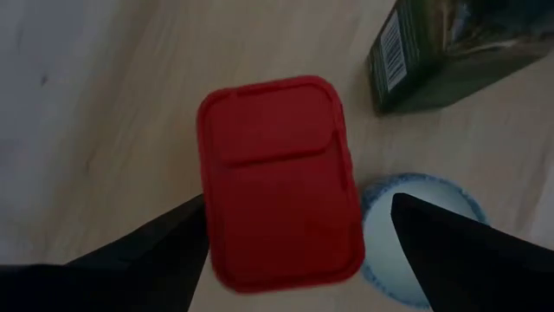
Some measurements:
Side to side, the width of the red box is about 4.5 centimeters.
